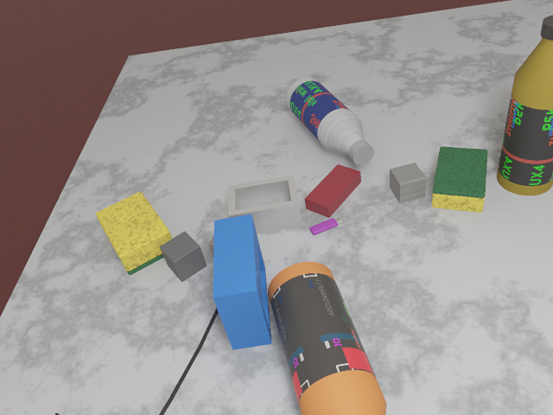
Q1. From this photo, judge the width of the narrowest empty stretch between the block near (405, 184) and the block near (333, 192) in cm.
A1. approximately 3.8cm

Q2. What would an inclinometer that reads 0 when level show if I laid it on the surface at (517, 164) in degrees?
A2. approximately 90°

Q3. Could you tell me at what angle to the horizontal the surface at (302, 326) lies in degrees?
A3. approximately 23°

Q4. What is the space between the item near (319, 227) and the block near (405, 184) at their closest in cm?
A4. approximately 7.4cm

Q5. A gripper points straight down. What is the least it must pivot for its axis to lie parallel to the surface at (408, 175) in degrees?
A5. approximately 90°

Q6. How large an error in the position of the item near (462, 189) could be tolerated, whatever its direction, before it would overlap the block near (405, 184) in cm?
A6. approximately 0.9cm

